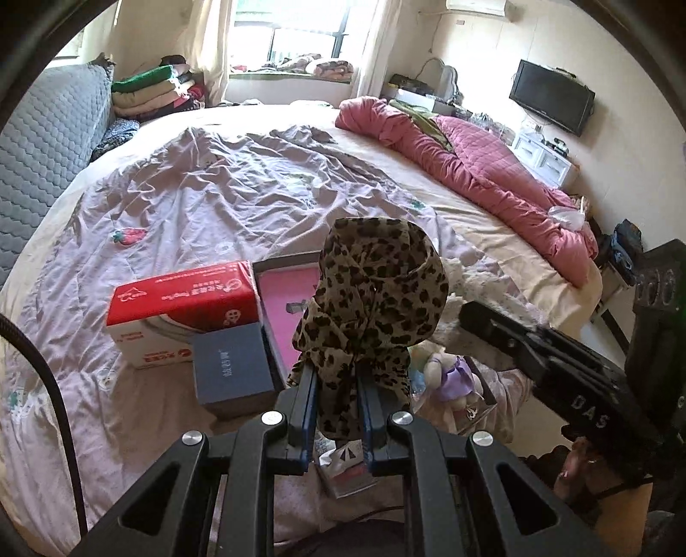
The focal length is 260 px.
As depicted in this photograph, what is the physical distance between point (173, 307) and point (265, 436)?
21.4cm

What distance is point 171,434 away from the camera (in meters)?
0.209

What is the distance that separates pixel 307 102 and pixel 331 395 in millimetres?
2362

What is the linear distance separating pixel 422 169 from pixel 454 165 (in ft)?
0.431

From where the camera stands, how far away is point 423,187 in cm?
75.7

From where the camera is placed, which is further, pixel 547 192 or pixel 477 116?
pixel 477 116

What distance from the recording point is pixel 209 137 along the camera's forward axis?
603 mm

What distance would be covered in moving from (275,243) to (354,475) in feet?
1.137

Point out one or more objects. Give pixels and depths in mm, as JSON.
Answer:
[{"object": "quilt", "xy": [479, 162], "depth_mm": 760}, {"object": "red-and-white carton", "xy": [180, 308], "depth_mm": 226}, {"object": "scarf", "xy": [377, 295], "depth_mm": 111}, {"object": "sheet", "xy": [215, 193], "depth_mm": 493}, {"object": "slate-blue box", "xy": [233, 368], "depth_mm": 222}]

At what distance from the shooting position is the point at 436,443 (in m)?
0.064

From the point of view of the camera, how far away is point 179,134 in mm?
543

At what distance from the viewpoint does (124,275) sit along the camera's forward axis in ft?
1.072

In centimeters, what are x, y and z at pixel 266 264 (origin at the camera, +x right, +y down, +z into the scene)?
(-10.2, -4.9, 35.4)

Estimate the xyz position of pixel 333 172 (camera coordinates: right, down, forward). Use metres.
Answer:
(-0.017, -0.339, 0.646)

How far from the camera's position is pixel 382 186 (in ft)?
2.229

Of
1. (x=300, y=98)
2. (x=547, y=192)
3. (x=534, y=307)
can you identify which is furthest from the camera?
(x=300, y=98)

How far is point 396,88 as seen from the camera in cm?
231.3

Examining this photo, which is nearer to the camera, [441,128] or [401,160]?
[401,160]
